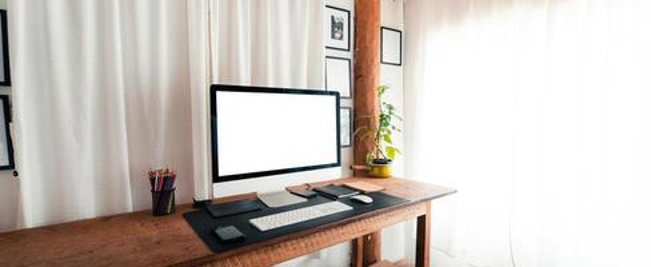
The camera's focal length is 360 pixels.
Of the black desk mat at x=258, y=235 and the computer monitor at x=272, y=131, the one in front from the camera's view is the black desk mat.
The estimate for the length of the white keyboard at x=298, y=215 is 0.40 meters.
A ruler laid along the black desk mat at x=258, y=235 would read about 0.81 meters.
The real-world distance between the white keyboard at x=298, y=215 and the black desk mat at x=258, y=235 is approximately 0.22 meters.
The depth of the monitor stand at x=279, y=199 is 1.62 meters.
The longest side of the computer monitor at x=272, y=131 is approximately 0.56 meters.
